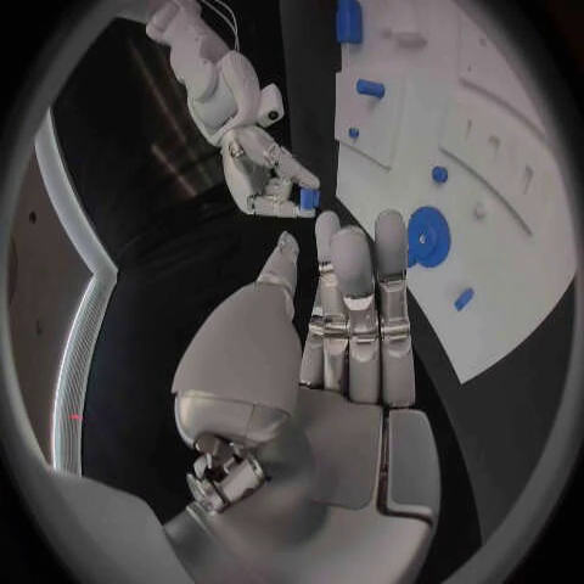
Q1. The point at 415,177 or the point at 169,353, farther from camera?
A1. the point at 169,353

Q2. The point at 150,242 or the point at 200,319, farther from camera?
A2. the point at 150,242

Q3. The point at 205,218 or the point at 437,273, farther from camera?
A3. the point at 205,218

Q4. If you measured straight from the point at 437,273 to the point at 200,319 with a ruler, what would you get?
A4. ~36.2 inches

Q5. Give the depth of the point at 256,229 relative to the camera.
A5. ~44.8 inches

